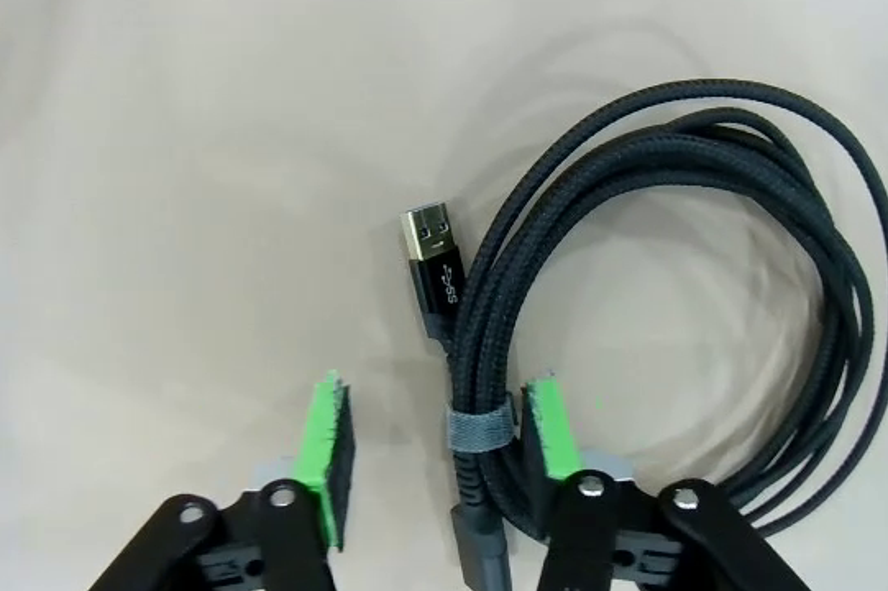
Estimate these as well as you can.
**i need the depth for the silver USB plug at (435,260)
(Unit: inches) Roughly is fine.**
6 inches

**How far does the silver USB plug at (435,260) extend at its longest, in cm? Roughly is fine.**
3 centimetres

